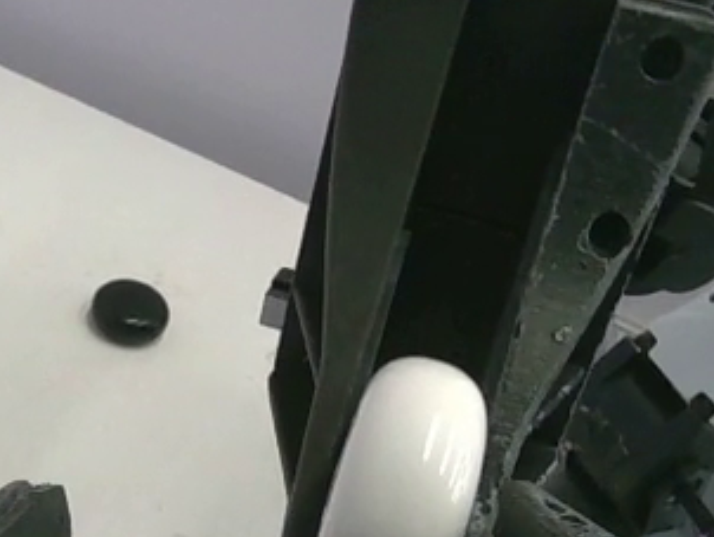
### Which one is less deep in the scene, pixel (563, 282) or pixel (190, 211)? Answer in a sentence.
Pixel (563, 282) is in front.

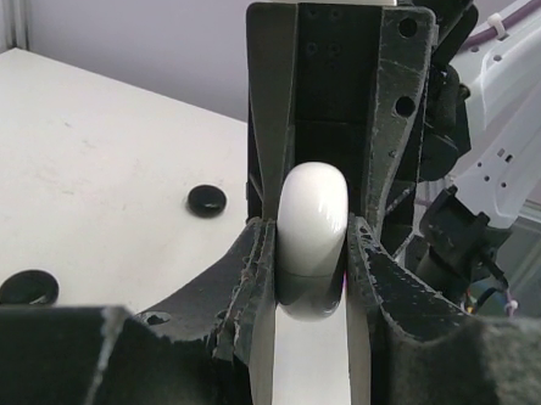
### Which one is less deep in the scene, pixel (296, 378) or pixel (427, 326)? Answer in a sentence.
Pixel (427, 326) is in front.

